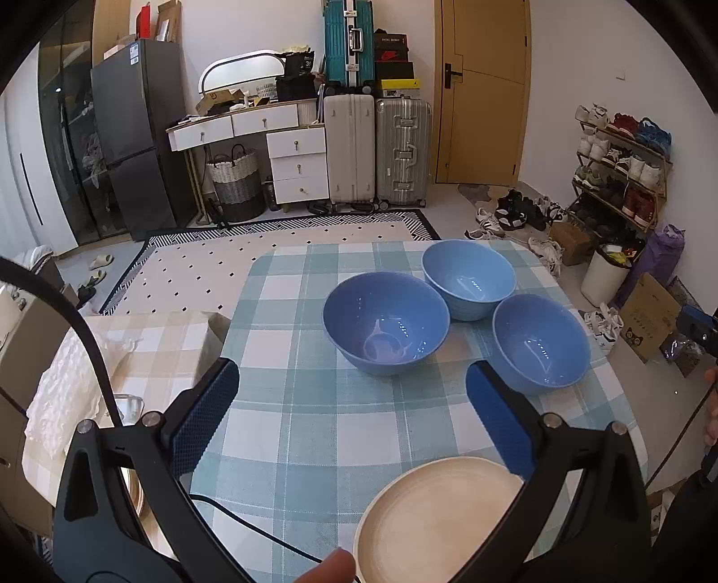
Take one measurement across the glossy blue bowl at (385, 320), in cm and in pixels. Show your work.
Actual size ≈ 20.1 cm
Opposite edges: (337, 347), (434, 290)
Apparent size = √((434 - 337)² + (347 - 290)²) = 113 px
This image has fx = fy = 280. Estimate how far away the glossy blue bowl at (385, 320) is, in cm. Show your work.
Depth = focal length × actual size / apparent size = 280 × 20.1 / 113 = 49.8 cm
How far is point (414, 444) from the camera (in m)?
0.364
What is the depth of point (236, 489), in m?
0.298
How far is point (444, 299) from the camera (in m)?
0.495
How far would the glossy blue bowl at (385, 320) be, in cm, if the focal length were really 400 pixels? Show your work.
Depth = focal length × actual size / apparent size = 400 × 20.1 / 113 = 71.2 cm
